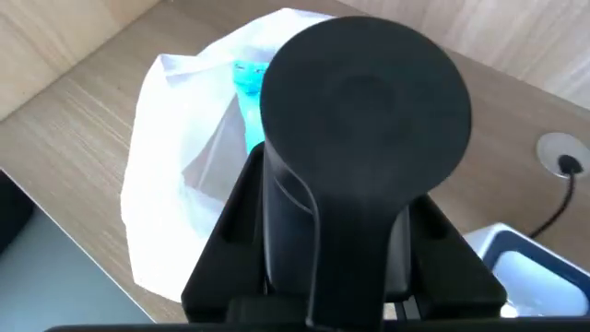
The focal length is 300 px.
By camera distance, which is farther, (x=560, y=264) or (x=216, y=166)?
(x=216, y=166)

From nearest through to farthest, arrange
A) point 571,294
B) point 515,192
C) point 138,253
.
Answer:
1. point 571,294
2. point 138,253
3. point 515,192

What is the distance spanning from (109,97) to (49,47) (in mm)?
98

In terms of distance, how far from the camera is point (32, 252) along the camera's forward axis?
1042 millimetres

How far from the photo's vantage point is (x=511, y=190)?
332 mm

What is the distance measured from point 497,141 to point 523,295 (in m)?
0.21

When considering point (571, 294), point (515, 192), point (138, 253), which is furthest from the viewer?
point (515, 192)

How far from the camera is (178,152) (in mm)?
317

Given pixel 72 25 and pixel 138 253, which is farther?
pixel 72 25

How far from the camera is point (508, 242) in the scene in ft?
0.76

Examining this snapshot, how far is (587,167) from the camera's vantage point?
0.34m

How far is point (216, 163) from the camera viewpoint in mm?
335

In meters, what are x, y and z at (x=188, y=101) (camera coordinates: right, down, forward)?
(-0.118, -0.069, 0.333)

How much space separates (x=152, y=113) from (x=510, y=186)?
401 mm

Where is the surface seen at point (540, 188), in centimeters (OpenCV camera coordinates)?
(27.5, 2.8, 33.2)

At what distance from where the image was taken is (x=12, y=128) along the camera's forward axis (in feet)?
1.28

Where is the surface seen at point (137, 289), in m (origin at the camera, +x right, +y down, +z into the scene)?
(-0.157, 0.126, 0.298)

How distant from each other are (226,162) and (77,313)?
0.99m

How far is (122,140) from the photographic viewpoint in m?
0.38

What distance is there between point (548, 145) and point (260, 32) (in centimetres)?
36.5

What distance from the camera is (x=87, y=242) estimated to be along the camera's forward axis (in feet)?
1.05

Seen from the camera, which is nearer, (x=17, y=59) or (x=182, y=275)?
(x=182, y=275)

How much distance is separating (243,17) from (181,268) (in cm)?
40.9
